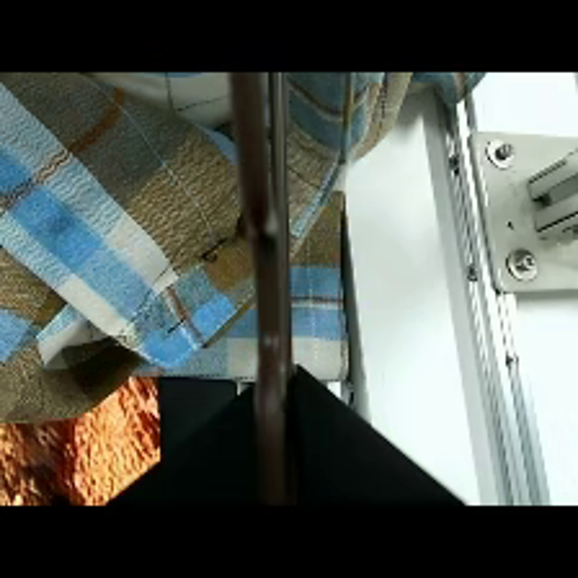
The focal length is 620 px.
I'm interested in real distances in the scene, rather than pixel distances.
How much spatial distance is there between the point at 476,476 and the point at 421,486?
22.6 cm

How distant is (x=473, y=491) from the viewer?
12.66 inches

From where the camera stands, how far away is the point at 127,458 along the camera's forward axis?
0.989 feet

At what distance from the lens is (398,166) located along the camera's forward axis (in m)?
0.358

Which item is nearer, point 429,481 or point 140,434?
point 429,481

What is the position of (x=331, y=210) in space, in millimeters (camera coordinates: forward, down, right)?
(339, -49, 34)

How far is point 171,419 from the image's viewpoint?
30.6 centimetres

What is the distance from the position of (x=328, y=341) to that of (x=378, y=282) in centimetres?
4.5

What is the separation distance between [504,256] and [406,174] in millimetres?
73

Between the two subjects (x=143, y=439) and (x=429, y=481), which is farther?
(x=143, y=439)

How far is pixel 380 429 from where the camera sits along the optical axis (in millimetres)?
316

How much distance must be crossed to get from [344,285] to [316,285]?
1.7cm

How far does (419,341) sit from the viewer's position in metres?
0.335

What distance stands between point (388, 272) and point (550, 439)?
127mm

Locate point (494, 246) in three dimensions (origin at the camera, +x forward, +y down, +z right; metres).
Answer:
(0.336, -0.029, 0.122)

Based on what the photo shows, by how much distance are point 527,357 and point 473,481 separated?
77mm

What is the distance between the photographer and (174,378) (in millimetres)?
309

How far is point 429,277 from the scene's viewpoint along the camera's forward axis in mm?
346

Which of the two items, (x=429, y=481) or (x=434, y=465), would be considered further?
(x=434, y=465)

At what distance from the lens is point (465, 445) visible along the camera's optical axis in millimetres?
327

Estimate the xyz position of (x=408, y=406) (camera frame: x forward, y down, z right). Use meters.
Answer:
(0.324, 0.056, 0.073)
